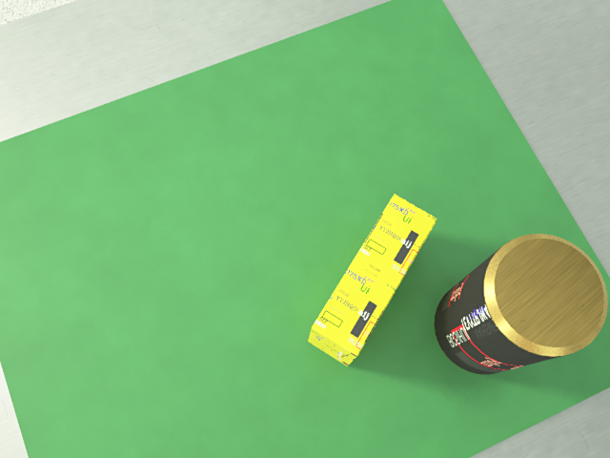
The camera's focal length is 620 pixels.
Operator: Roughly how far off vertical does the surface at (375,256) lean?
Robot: Around 90°
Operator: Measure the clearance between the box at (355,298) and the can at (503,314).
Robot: Around 3.3 cm
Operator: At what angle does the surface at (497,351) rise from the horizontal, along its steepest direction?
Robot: Around 90°
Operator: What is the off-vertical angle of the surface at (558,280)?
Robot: Around 90°
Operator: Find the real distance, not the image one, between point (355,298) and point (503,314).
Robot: Around 9.3 cm
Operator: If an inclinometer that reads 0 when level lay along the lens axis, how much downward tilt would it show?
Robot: Around 72°
